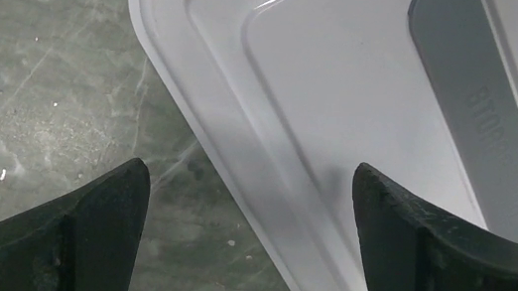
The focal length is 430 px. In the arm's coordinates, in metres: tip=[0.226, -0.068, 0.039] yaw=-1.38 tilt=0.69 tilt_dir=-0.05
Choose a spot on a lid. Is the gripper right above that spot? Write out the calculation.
Lid: at (412, 26)
Spot straight below the gripper: (237, 142)
Error right in the picture ≈ 0.075 m
Error up in the picture ≈ 0.049 m
Picture right, in the arm's axes = (cos(yaw), sin(yaw)) = (cos(-1.38), sin(-1.38)) = (0.190, -0.982)
Picture up, in the arm's axes = (-sin(yaw), cos(yaw)) = (0.982, 0.190)
Move = error right * picture right + error up * picture up = 0.075 * (0.190, -0.982) + 0.049 * (0.982, 0.190) = (0.062, -0.064) m
Goal = tip + move = (0.226, -0.068) + (0.062, -0.064) = (0.288, -0.132) m
Length of the move = sqrt(0.062^2 + (-0.064)^2) = 0.089 m
Lined up (within 0.02 m)? 0.089 >= 0.02, so no
